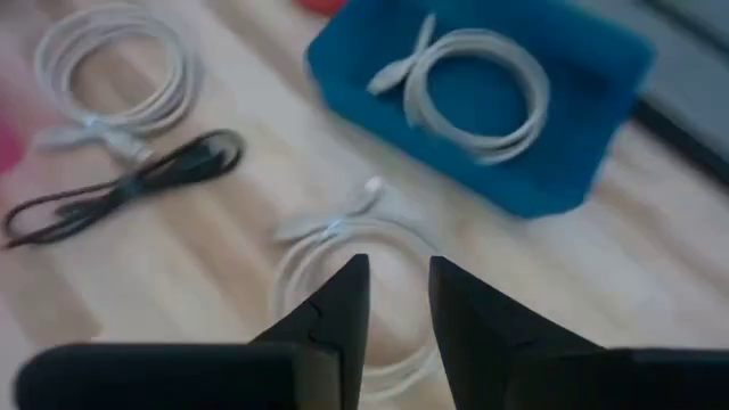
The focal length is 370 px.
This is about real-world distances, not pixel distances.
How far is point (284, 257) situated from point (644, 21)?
480 millimetres

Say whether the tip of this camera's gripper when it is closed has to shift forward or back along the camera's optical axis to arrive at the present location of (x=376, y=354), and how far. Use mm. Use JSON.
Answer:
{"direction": "forward", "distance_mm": 193}

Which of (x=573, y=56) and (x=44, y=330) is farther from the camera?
(x=573, y=56)

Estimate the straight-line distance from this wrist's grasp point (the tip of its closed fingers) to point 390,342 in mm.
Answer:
217

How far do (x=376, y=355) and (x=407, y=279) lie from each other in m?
0.068

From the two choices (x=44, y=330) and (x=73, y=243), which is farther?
(x=73, y=243)

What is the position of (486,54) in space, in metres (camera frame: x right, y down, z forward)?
(0.125, -0.158, 0.381)

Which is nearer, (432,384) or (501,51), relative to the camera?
(432,384)

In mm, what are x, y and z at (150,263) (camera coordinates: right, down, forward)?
(-188, 50, 321)

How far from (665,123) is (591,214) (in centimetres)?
13.1

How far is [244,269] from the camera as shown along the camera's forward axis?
321 millimetres

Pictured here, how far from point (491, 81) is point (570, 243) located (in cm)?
17.9

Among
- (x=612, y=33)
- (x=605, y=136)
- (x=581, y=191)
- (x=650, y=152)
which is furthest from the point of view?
(x=650, y=152)

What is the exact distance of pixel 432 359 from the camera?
0.989 ft

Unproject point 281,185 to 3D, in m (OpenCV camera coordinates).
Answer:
(-0.079, -0.020, 0.346)

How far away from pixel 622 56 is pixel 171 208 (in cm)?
43.8

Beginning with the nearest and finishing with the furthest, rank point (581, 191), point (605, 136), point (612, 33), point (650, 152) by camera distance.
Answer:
point (581, 191), point (605, 136), point (612, 33), point (650, 152)

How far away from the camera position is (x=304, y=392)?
0.124ft

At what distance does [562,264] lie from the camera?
32.8cm

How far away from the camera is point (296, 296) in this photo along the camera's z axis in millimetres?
315

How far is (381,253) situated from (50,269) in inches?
11.32

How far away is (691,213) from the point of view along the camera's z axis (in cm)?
34.5

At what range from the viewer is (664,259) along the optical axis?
1.087 ft

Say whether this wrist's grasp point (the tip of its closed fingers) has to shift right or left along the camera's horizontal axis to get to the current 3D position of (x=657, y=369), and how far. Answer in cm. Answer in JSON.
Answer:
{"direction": "right", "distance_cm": 1.7}

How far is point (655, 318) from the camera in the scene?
1.035 feet

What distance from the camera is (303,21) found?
406 mm

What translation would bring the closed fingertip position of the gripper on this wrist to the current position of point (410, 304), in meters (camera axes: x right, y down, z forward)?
(0.027, 0.065, 0.206)
